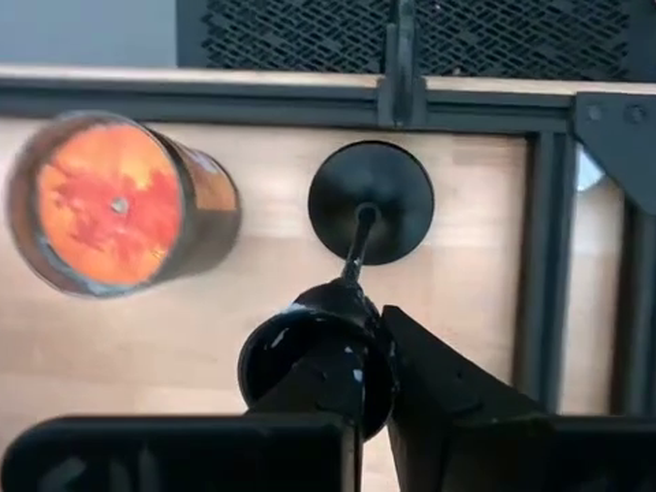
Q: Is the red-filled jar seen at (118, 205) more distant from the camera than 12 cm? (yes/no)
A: Yes.
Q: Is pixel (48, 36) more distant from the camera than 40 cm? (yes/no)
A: Yes.
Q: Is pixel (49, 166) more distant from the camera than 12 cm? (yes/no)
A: Yes.
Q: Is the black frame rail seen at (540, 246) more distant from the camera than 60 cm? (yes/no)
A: No.
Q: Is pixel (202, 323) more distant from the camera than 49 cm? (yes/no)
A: No.
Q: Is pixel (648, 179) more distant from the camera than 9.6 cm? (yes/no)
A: Yes.
